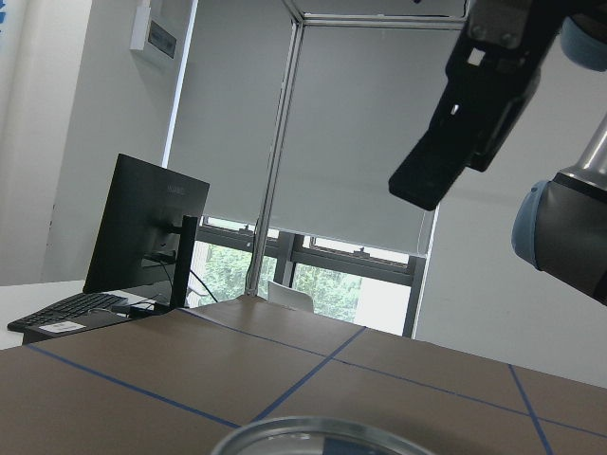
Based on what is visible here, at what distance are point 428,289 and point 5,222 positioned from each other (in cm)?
210.6

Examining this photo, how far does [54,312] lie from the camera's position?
1.146 meters

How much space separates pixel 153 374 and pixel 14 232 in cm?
178.2

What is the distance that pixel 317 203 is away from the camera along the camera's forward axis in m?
2.577

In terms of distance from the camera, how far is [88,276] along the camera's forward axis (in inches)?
37.21

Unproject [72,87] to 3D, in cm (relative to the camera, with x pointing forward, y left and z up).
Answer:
(201.3, 105.9, 65.0)

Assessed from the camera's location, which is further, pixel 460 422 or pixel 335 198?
pixel 335 198

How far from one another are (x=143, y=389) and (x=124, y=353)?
0.141m

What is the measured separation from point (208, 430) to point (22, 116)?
208.1 cm

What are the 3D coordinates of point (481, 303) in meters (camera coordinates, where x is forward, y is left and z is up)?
(2.247, -0.907, -0.380)

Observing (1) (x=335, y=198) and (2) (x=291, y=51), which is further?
(1) (x=335, y=198)

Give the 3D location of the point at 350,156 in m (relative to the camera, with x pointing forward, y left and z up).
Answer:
(2.532, -0.269, 0.417)

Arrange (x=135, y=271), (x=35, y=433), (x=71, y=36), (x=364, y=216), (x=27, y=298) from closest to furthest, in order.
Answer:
(x=35, y=433) → (x=135, y=271) → (x=27, y=298) → (x=71, y=36) → (x=364, y=216)

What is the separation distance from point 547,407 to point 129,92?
234.1cm

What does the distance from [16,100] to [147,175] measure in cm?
146.4

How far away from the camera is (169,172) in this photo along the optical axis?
1169 mm

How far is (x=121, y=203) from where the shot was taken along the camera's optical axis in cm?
99.0

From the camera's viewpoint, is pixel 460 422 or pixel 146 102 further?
pixel 146 102

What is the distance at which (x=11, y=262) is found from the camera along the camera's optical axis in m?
2.047

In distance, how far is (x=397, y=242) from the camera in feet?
8.024

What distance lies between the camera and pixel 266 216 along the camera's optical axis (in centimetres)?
139.5

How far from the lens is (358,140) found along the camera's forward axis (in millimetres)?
2523

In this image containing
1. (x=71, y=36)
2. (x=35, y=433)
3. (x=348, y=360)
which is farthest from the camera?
(x=71, y=36)
